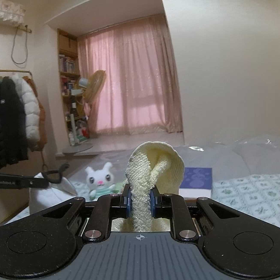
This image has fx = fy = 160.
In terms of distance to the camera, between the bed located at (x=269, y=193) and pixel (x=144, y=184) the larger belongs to the bed located at (x=269, y=193).
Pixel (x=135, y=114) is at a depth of 2218 mm.
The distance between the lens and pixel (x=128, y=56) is 2073 mm.
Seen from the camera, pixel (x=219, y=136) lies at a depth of 1318 mm.
